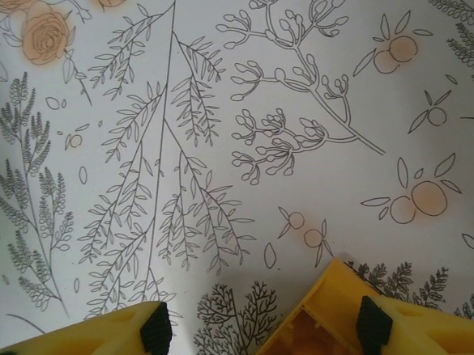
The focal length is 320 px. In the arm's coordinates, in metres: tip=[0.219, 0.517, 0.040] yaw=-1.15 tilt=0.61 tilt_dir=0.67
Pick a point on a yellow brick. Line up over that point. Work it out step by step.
Yellow brick: at (304, 348)
Where the gripper would land: (276, 299)
Gap right in the picture ≈ 0.011 m
Gap up in the picture ≈ -0.009 m
Picture right, in the arm's axes = (cos(yaw), sin(yaw)) = (cos(-1.15), sin(-1.15)) = (0.408, -0.913)
Picture up, in the arm's axes = (-sin(yaw), cos(yaw)) = (0.913, 0.408)
Move = gap right × picture right + gap up × picture up = 0.011 × (0.408, -0.913) + (-0.009) × (0.913, 0.408) = (-0.004, -0.014) m
Target = tip + move = (0.219, 0.517) + (-0.004, -0.014) = (0.215, 0.503) m
Distance to move = √((-0.004)² + (-0.014)²) = 0.015 m
Lined up before moving (within 0.02 m)? 0.015 < 0.02, so yes
